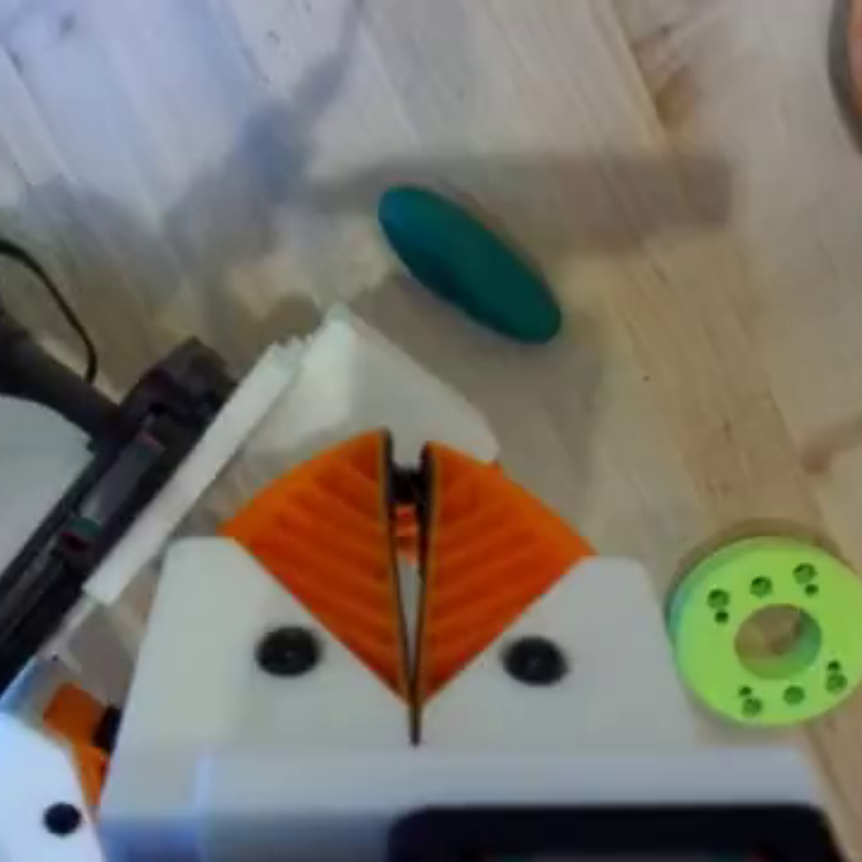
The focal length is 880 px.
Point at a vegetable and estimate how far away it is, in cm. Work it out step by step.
Pixel: (468, 264)
Edges: (378, 198), (557, 331)
Size in pixels = √((557 − 378)² + (331 − 198)²) = 223 px
True size ≈ 9.1 cm
Depth = focal length × true size / size in pixels = 880 × 9.1 / 223 = 35.9 cm
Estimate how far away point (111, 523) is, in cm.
20.2
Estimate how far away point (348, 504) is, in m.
0.16
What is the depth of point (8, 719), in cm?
23.1
